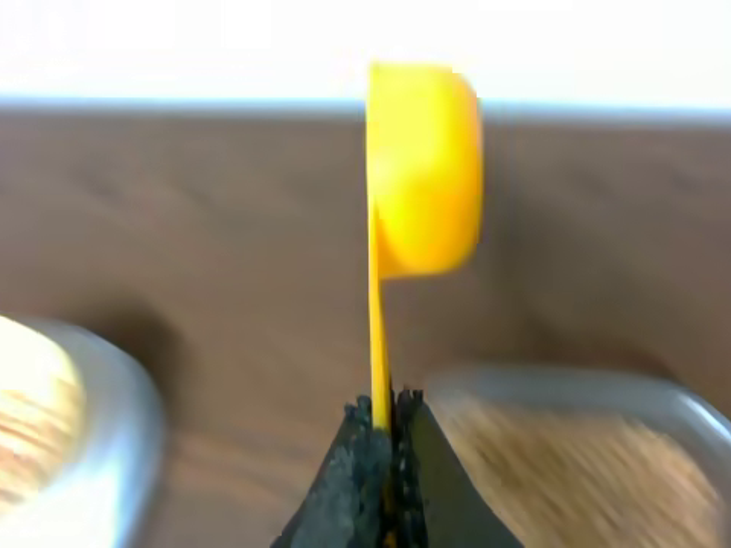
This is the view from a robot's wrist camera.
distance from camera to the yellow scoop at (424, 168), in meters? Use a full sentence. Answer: The range from the camera to the yellow scoop at (424, 168) is 0.122 m.
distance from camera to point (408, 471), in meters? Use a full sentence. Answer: The range from the camera to point (408, 471) is 0.070 m.
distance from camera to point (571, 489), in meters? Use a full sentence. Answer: The range from the camera to point (571, 489) is 0.245 m.
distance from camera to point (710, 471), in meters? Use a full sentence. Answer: The range from the camera to point (710, 471) is 0.238 m.
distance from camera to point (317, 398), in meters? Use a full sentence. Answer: The range from the camera to point (317, 398) is 0.332 m.
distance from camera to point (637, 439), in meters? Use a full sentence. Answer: The range from the camera to point (637, 439) is 0.253 m.
